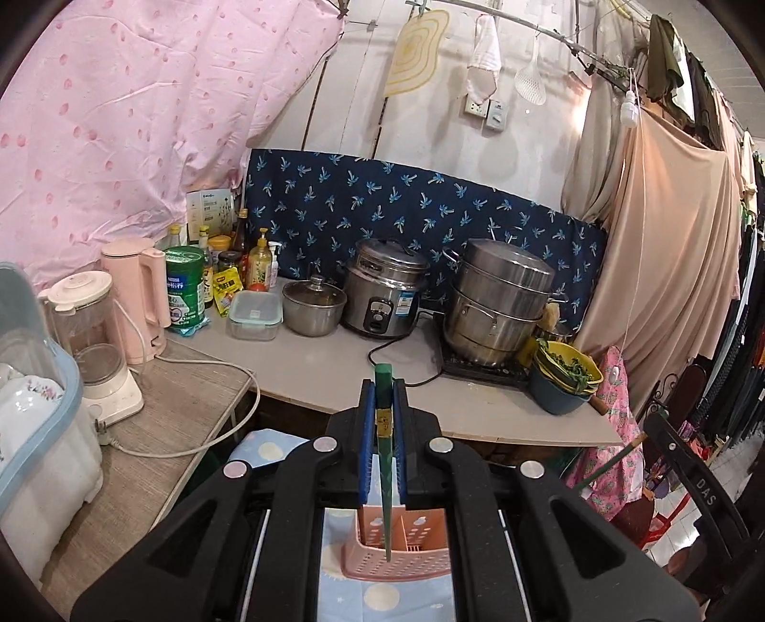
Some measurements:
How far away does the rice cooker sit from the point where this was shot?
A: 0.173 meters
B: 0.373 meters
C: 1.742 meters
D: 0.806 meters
D: 0.806 meters
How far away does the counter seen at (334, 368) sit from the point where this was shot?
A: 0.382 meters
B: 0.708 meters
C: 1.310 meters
B: 0.708 meters
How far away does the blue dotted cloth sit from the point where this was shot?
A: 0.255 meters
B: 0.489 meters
B: 0.489 meters
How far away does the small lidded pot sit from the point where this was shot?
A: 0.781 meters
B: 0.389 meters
A: 0.781 meters
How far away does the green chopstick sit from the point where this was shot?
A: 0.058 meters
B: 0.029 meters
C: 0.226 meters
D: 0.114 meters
D: 0.114 meters
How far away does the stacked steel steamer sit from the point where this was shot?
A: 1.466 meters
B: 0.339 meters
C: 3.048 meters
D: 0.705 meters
D: 0.705 meters
